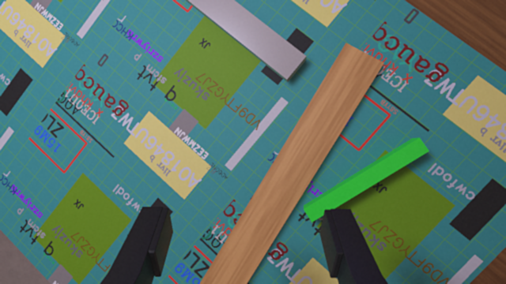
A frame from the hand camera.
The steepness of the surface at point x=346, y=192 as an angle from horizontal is 0 deg.
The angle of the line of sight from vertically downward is 10 deg.
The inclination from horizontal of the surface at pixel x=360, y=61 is 0 deg.
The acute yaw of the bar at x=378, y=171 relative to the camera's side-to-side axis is 33 deg.
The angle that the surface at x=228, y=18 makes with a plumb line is 90 deg.
